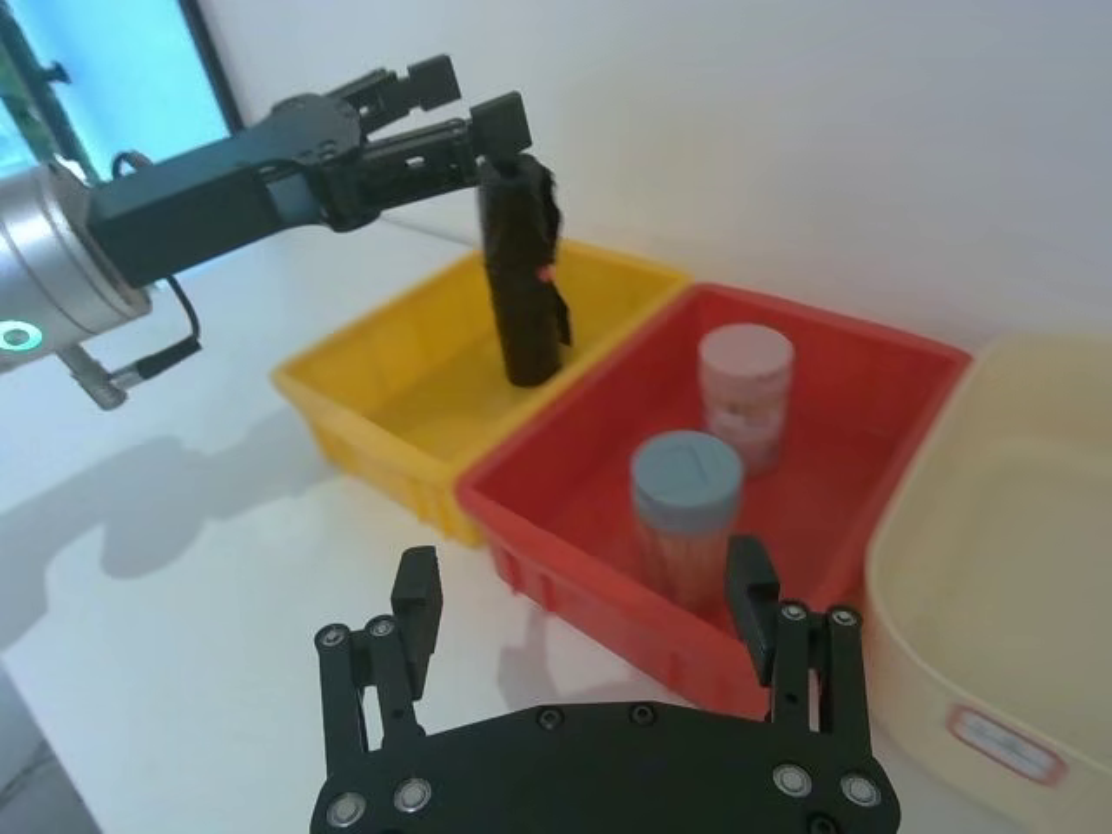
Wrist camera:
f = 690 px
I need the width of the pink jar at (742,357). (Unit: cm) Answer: 4.5 cm
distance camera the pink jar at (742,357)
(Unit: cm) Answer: 36.7 cm
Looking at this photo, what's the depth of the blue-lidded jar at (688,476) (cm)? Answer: 30.3 cm
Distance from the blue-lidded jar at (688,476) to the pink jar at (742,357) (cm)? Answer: 9.6 cm
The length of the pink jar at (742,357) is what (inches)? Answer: 3.3 in
